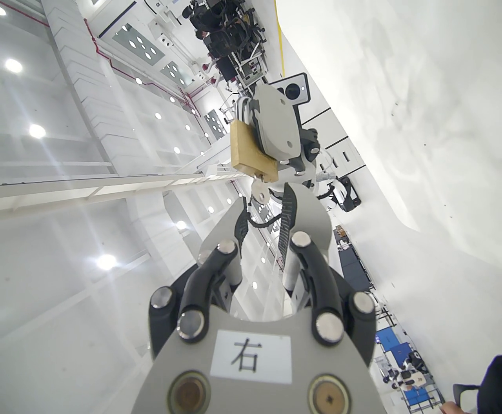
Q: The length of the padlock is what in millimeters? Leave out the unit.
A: 43
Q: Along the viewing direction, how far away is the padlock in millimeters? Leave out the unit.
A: 121
